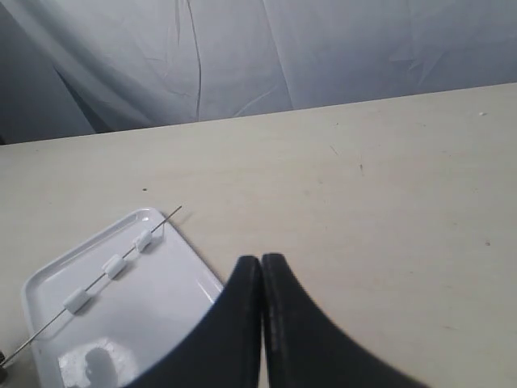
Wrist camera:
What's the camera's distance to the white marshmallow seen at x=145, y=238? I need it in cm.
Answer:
52.4
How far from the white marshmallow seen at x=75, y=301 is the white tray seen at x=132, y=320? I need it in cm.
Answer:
8.7
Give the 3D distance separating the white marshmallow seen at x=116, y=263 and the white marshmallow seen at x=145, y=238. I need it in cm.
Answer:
4.8
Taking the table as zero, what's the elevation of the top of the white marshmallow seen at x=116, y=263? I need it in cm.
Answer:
1.5
